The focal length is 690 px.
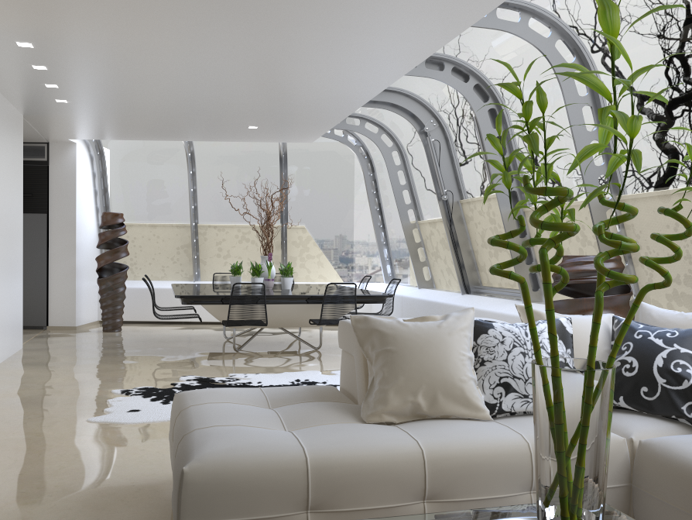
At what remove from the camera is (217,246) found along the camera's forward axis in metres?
12.0

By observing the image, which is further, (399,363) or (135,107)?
(135,107)

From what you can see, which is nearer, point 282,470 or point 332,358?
point 282,470

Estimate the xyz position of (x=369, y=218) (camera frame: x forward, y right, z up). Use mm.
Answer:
(11955, 411, 726)

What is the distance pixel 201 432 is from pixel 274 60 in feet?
13.3

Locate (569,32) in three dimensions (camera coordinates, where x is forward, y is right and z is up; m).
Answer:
(5.62, 1.82, 1.85)

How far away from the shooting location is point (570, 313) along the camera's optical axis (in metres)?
4.85

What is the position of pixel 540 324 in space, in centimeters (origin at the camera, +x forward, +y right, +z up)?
(333, 94, -31)

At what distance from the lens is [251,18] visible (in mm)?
4963

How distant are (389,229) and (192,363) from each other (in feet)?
17.0

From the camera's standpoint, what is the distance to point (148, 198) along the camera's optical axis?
1180 centimetres

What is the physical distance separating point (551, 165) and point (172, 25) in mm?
4180

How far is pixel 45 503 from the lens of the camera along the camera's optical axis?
3277 millimetres

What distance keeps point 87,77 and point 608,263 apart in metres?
5.08

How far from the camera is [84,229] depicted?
1104cm

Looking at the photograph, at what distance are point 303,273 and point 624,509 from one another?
955cm

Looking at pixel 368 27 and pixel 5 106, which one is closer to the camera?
pixel 368 27

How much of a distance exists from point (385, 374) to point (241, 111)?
228 inches

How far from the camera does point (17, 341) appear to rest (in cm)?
829

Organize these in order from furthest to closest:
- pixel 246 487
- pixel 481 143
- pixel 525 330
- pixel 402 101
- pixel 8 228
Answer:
pixel 402 101 > pixel 8 228 > pixel 481 143 > pixel 525 330 > pixel 246 487

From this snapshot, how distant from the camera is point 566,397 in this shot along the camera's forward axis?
5.36 feet

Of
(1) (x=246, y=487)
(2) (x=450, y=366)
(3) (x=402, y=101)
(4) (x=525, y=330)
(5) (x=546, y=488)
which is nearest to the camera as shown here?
(5) (x=546, y=488)

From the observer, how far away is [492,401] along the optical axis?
3109mm
